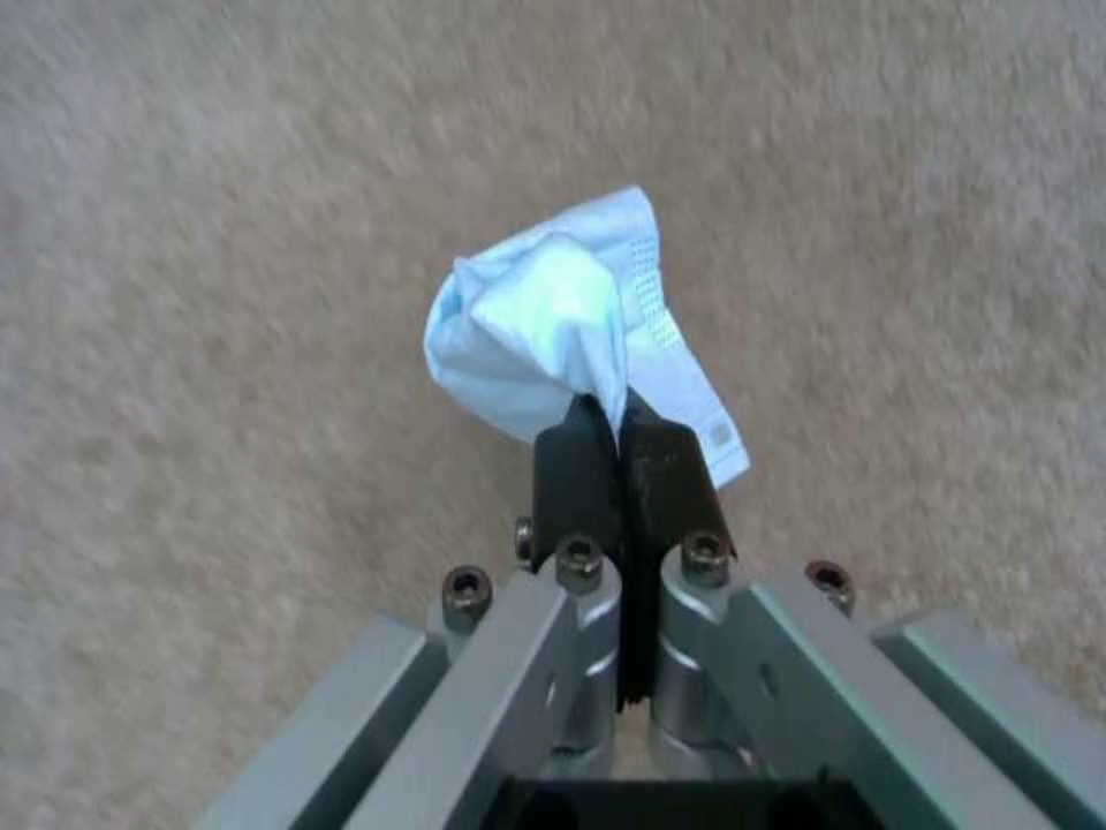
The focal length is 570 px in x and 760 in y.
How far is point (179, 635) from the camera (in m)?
0.172
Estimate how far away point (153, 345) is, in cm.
18.2
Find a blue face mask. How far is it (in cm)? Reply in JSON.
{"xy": [554, 315], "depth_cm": 12.6}
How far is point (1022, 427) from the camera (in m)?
0.201
